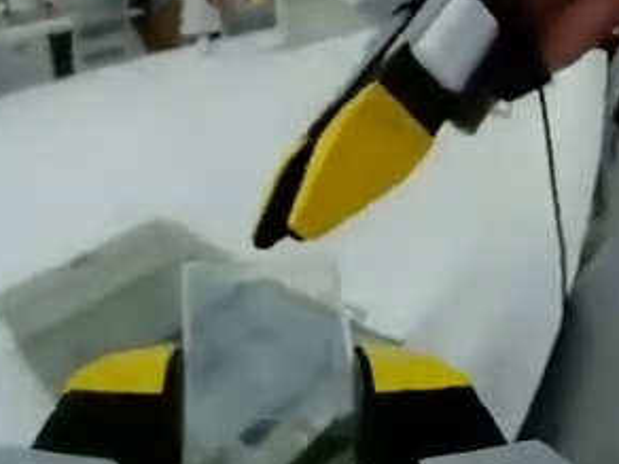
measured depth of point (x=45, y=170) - 54.9 cm
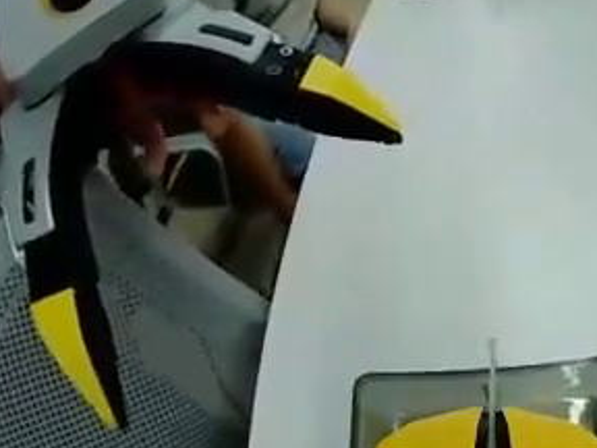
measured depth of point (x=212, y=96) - 19.4 cm
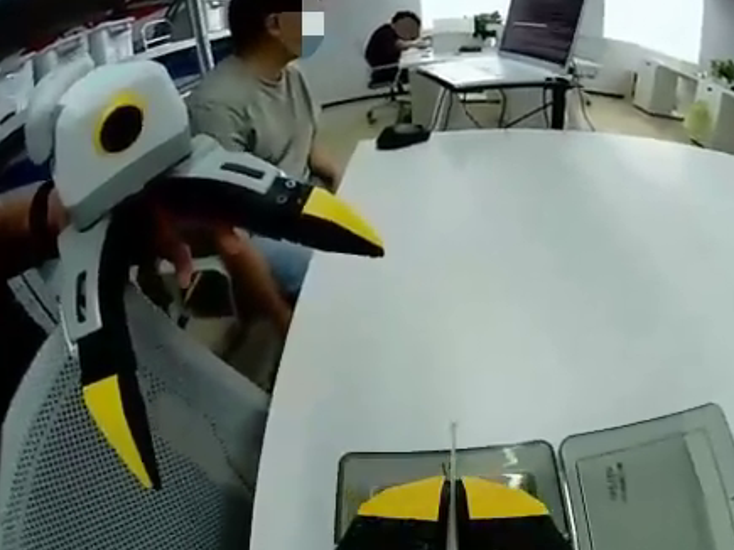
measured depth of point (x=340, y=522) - 15.1 cm
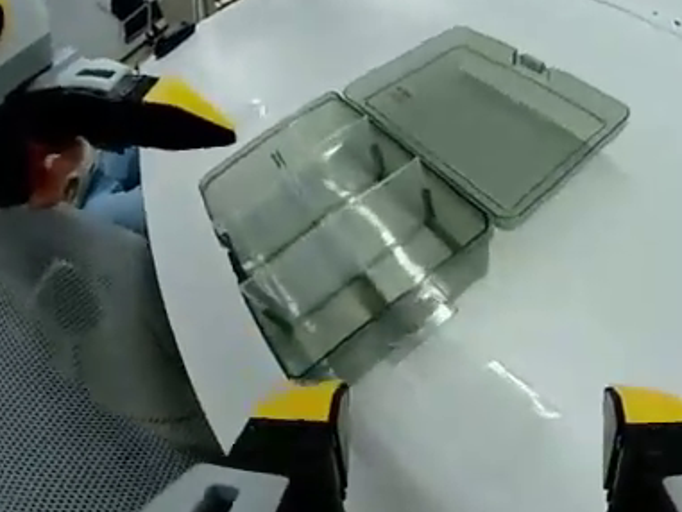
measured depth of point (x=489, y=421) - 15.9 cm
